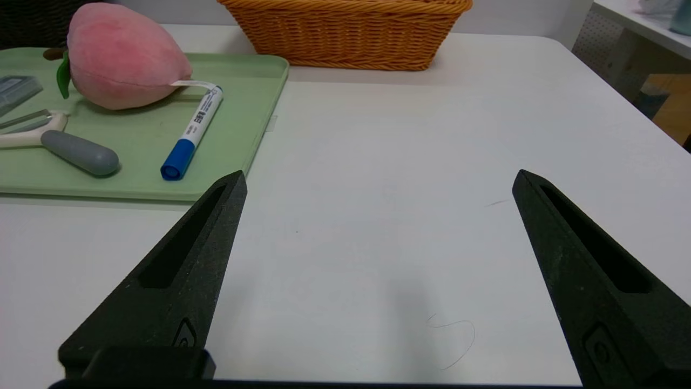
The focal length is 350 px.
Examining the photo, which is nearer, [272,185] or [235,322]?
[235,322]

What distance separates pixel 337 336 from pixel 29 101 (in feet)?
1.34

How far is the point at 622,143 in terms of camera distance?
339 millimetres

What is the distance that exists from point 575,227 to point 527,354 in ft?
0.41

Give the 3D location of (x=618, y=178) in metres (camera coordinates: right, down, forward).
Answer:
(0.233, -0.016, 0.299)

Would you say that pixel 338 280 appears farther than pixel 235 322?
Yes

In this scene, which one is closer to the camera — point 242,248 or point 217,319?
point 217,319

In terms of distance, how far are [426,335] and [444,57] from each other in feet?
1.37

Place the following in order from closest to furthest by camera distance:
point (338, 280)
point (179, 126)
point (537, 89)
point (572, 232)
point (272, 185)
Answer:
point (572, 232)
point (338, 280)
point (272, 185)
point (179, 126)
point (537, 89)

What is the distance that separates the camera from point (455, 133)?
0.34m

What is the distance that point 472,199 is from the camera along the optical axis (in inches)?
10.84

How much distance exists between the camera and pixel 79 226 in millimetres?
245

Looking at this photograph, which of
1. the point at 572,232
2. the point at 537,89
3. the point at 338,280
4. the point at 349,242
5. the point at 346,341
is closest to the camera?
the point at 572,232

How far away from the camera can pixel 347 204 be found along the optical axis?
10.50 inches

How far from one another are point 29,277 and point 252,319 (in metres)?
0.14

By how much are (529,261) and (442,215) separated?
65mm

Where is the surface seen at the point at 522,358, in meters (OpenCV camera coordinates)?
(0.092, 0.085, 0.183)

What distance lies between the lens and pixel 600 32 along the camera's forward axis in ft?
3.24

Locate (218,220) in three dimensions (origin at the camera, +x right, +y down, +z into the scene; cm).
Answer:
(-3.5, 0.6, 9.3)

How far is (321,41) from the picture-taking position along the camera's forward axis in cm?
42.7

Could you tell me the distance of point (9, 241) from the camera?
234 mm

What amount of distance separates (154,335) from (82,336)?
12 millimetres

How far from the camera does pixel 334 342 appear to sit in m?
0.19
